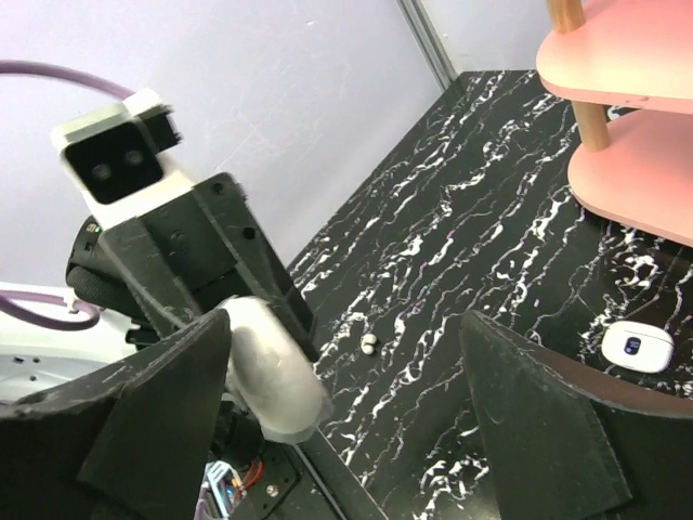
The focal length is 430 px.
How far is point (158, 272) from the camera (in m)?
0.207
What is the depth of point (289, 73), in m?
0.755
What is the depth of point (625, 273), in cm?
45.7
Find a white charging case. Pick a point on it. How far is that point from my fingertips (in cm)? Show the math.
Where the fingertips would meet: at (345, 320), depth ≈ 14.9 cm
White charging case: at (633, 346), depth ≈ 39.1 cm
Forward = object depth - fingertip depth = 39.1 - 14.9 = 24.2 cm
Right of the fingertips ≈ 26.6 cm
Down from the fingertips ≈ 5.7 cm
Distance = √(forward² + right² + down²) = √(24.2² + 26.6² + 5.7²) = 36.4 cm
